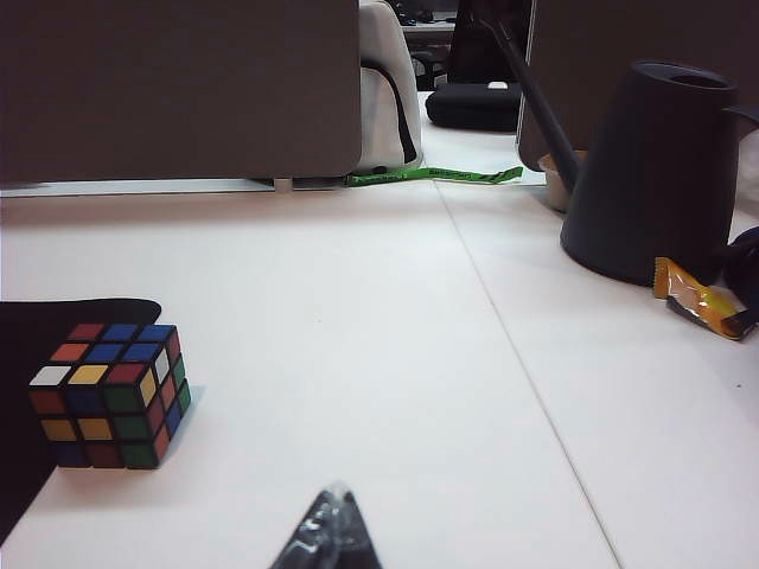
Input: Suppose the cube seen at column 110, row 397 were placed in the orange wrapper's spot. Would it appear smaller in the camera image than it does now?
Output: yes
Input: Would a small rightward shift of the gripper, as seen by the wrist camera, take it toward or away from the orange wrapper?
Output: toward
Input: Would a leftward swipe starting at the cube seen at column 110, row 397, as seen by the camera, head toward the orange wrapper?
Output: no
Input: Viewing the camera frame through a mirror by mistake, on which side of the gripper would the cube seen at column 110, row 397 seem to be, right or left?
Output: right
Input: Moving straight at a fixed speed, which of the orange wrapper or the cube seen at column 110, row 397 would take the camera fewer seconds to touch?
Output: the cube
Input: In a top-to-bottom list of what's in the photo, would the orange wrapper be placed ahead of the cube seen at column 110, row 397?
Output: yes
